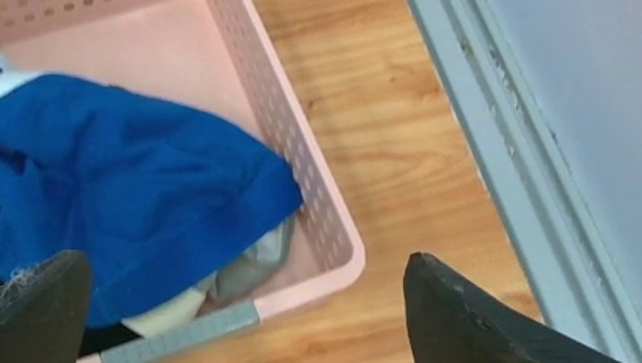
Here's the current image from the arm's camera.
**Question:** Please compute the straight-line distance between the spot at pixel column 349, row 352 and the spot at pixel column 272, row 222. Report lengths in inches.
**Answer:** 3.8 in

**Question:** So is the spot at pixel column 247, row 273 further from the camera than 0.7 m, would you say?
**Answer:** no

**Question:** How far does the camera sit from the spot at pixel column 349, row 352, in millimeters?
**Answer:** 412 mm

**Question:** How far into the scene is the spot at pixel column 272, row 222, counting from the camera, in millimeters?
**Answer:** 387 mm

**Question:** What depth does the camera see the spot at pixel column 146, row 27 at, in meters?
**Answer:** 0.505 m

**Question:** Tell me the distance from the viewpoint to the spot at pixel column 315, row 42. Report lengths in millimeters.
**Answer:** 515 mm

